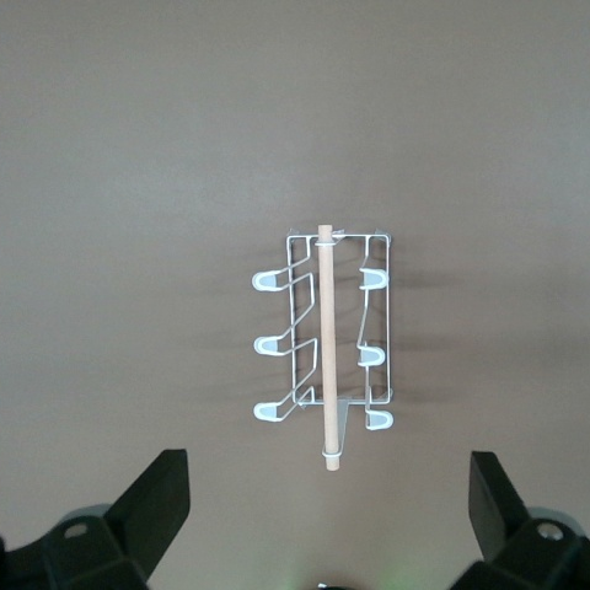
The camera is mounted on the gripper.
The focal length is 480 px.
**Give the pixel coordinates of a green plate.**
I can't tell, because I don't see any green plate.

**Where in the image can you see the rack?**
<371, 355>

